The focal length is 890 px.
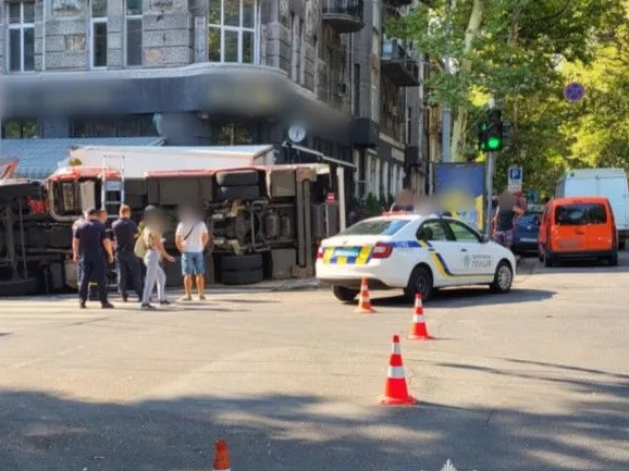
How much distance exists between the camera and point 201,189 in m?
18.4

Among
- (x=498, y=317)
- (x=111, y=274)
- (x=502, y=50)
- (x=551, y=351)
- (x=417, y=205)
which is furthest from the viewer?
(x=502, y=50)

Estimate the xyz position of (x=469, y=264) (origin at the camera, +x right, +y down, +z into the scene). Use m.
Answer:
(2.65, 0.50, 15.36)

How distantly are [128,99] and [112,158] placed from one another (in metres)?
8.34

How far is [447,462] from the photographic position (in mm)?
5468

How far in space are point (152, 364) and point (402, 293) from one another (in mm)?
8119

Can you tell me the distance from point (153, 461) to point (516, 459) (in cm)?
224

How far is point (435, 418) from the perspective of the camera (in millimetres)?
6570

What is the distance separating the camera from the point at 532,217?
3058 centimetres

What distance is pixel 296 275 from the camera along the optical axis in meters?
19.8

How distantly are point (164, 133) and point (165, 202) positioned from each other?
355 inches

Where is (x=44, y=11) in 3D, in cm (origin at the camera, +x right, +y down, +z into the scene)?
(-850, -704, 2800)

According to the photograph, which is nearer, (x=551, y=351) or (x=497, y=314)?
(x=551, y=351)

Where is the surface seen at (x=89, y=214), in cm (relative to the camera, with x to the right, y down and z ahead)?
(-358, -33, 1417)

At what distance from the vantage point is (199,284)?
15820 mm

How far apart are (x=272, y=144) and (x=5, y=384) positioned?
2016 cm

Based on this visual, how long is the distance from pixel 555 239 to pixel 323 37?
46.6 ft

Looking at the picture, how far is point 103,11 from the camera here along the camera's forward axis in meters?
27.6

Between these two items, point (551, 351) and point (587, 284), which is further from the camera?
point (587, 284)

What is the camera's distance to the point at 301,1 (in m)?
30.5

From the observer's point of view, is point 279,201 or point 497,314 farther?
point 279,201

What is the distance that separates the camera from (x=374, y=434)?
6.12 metres

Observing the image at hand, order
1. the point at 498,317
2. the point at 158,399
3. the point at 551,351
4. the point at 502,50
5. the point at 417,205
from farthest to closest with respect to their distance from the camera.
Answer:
the point at 502,50 > the point at 417,205 > the point at 498,317 > the point at 551,351 > the point at 158,399
